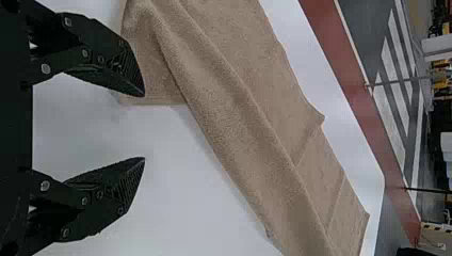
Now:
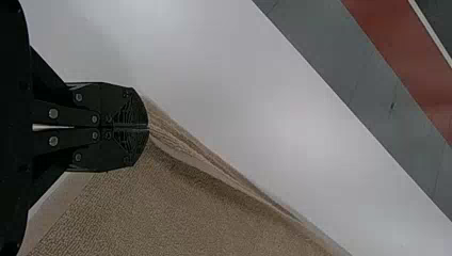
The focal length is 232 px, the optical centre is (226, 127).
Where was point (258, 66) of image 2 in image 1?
out of view
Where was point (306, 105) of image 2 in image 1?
out of view
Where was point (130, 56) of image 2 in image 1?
out of view
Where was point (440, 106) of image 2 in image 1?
[347, 87]
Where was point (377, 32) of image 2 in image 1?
[309, 16]
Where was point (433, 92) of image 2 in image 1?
[343, 75]
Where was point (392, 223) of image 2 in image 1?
[326, 109]
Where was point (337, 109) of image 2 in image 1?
[297, 12]
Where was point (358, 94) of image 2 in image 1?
hidden
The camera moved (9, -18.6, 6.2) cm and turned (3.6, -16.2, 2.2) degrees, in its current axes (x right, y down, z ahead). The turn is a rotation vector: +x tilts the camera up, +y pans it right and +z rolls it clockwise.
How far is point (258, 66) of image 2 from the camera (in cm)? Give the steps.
Match in image 1: out of view, so can't triangulate
Depth ≈ 30.3 cm
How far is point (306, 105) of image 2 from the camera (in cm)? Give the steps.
Match in image 1: out of view, so can't triangulate
Depth ≈ 33.4 cm
